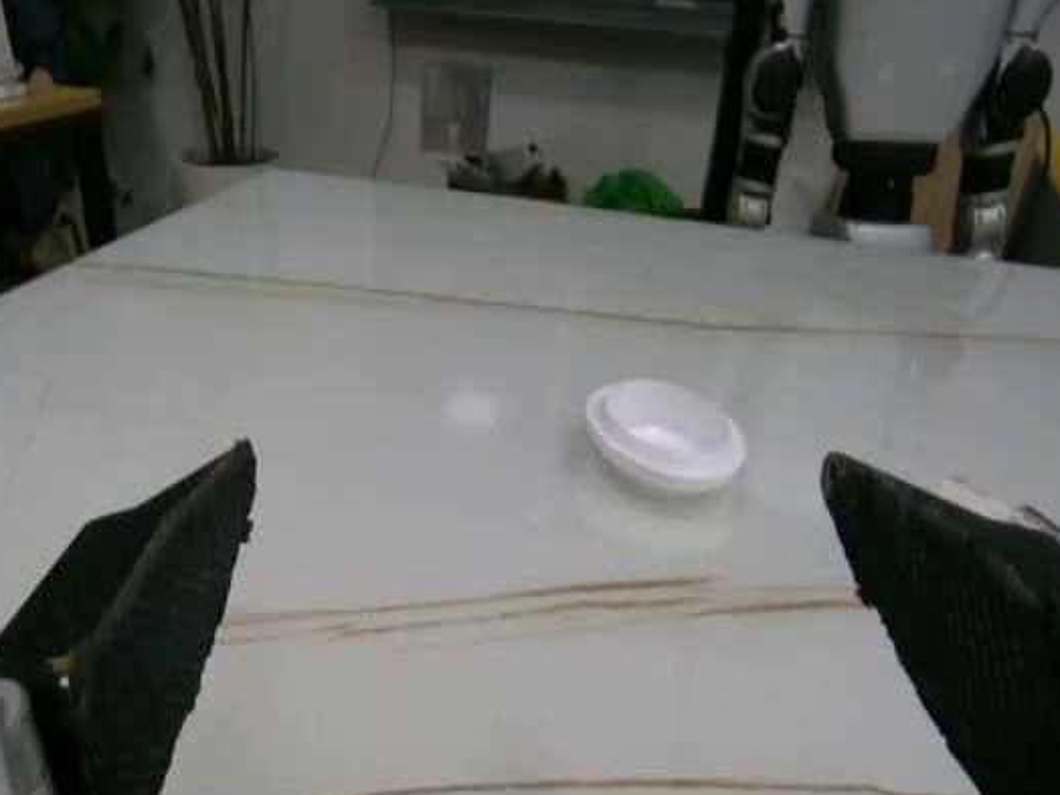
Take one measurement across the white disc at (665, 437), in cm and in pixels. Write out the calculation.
Actual size ≈ 9.5 cm
Opposite edges: (589, 396), (735, 475)
Size in the image = √((735 - 589)² + (475 - 396)²) = 166 px
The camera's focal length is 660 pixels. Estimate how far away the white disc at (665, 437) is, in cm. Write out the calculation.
Distance from the camera = focal length × actual size / size in the image = 660 × 9.5 / 166 = 37.8 cm
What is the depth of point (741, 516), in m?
0.367
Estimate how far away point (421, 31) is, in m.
2.342
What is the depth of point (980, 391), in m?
0.510
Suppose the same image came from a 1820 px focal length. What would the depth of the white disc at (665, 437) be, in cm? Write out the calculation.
Distance from the camera = focal length × actual size / size in the image = 1820 × 9.5 / 166 = 104.2 cm
